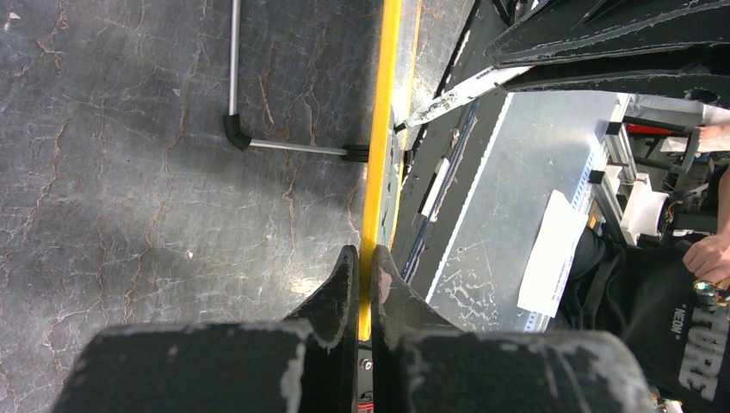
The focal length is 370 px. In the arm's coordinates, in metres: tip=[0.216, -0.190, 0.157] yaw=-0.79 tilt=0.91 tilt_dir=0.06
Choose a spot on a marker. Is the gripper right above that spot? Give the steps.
Marker: pixel (492, 77)
Going straight down, the gripper lands at: (227, 194)
Gap right in the image ≈ 0.070 m
Gap up in the image ≈ 0.071 m
Image right, in the arm's axes = (cos(yaw), sin(yaw)) = (cos(-0.79), sin(-0.79)) = (0.704, -0.710)
Image up, in the arm's axes = (-sin(yaw), cos(yaw)) = (0.710, 0.704)
Move = gap right × image right + gap up × image up = 0.070 × (0.704, -0.710) + 0.071 × (0.710, 0.704) = (0.100, 0.000) m
Goal = tip + move = (0.216, -0.190) + (0.100, 0.000) = (0.316, -0.190) m
Length of the move = √(0.100² + 0.000²) = 0.100 m
Lined up (within 0.02 m)? 0.100 ≥ 0.02, so no
